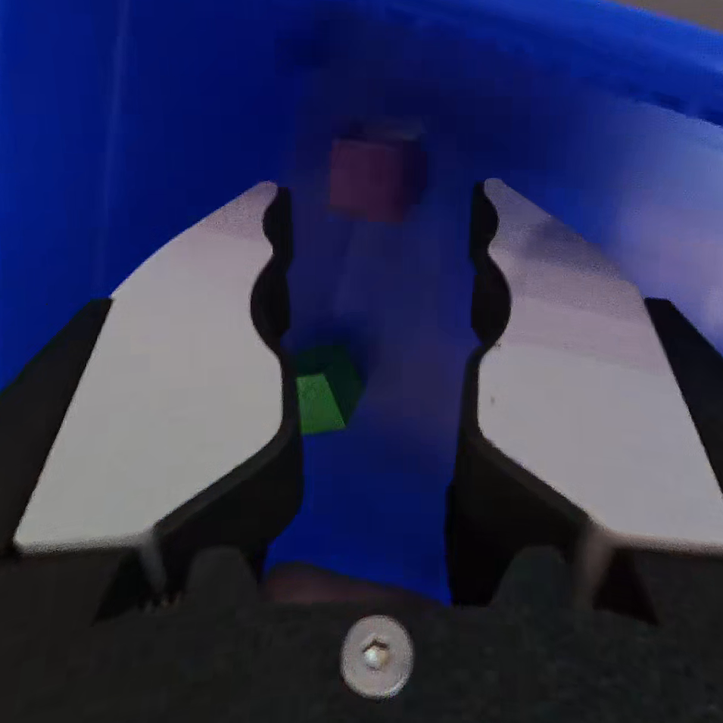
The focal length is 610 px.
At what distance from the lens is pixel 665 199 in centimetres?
15.3

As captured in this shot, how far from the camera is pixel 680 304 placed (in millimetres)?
167

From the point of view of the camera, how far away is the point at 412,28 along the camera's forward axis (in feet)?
0.483

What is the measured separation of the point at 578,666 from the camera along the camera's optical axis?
2.13 inches

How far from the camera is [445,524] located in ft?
0.761

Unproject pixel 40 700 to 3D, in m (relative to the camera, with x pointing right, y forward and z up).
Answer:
(-0.024, 0.054, -0.024)

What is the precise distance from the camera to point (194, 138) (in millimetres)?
127

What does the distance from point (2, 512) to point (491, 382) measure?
5.6 cm

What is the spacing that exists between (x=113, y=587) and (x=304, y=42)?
0.138 meters

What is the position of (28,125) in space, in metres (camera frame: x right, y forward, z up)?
(-0.050, 0.088, 0.037)

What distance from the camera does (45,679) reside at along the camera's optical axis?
5.5 centimetres

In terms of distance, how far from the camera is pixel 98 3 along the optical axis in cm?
8.6

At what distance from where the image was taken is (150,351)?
0.086m

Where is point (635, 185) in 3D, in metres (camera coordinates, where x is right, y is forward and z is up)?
(0.074, 0.153, 0.049)
